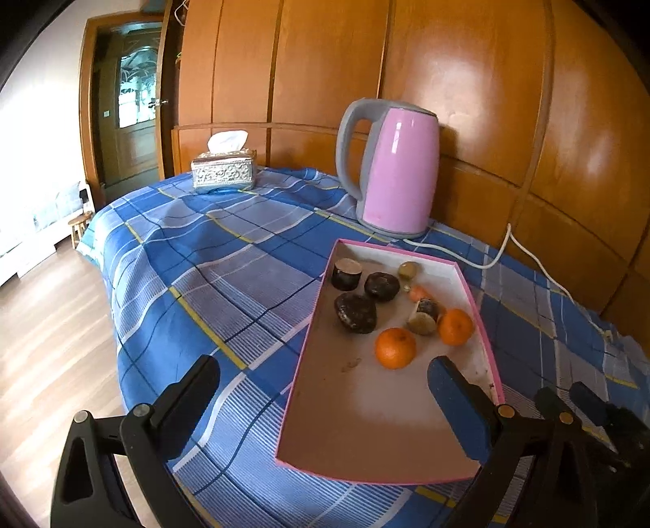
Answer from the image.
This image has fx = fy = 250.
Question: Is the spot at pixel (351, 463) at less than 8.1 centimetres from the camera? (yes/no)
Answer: No.

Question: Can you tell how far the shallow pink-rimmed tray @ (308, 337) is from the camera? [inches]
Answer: 8.7 inches.

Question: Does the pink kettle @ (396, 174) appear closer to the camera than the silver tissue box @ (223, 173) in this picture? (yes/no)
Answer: Yes.

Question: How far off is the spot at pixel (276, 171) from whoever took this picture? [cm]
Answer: 72.5 centimetres.

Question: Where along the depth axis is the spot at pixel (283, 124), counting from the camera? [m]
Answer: 0.675 metres.

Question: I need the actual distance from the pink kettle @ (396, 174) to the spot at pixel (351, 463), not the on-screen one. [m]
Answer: 0.400 metres.

